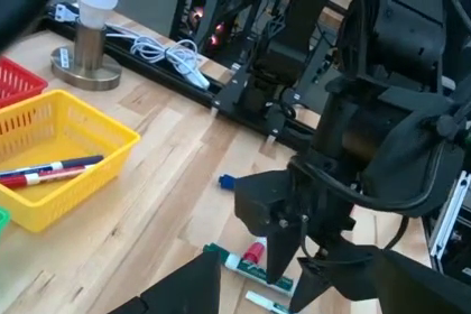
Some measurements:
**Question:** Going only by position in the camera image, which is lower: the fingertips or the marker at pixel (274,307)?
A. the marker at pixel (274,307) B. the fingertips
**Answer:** A.

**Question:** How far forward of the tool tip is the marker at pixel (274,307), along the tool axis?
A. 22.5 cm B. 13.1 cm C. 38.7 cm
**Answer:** A.

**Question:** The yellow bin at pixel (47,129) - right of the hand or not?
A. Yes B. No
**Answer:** B.

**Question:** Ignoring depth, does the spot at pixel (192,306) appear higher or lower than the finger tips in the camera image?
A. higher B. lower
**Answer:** B.

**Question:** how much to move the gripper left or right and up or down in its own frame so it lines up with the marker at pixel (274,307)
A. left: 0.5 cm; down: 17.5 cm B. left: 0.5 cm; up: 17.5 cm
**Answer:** A.

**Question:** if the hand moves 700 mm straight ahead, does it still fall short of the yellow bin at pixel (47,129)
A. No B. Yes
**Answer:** A.

